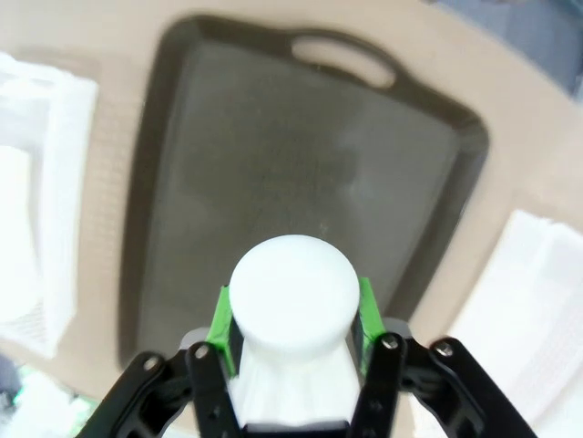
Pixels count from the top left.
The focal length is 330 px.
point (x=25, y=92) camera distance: 9.4 inches
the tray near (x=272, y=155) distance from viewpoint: 10.8 inches
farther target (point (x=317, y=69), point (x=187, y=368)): point (x=317, y=69)
